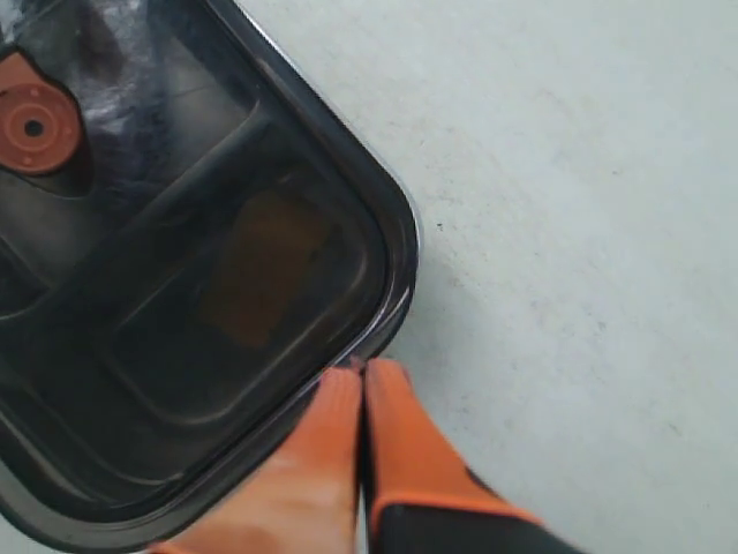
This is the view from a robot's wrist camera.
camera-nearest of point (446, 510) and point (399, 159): point (446, 510)
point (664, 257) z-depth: 0.279 meters
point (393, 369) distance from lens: 0.110 meters
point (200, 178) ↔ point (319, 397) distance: 0.178 meters
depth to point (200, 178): 0.252 meters
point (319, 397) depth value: 0.098 meters
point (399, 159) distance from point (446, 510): 0.218 meters
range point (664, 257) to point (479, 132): 0.109 meters
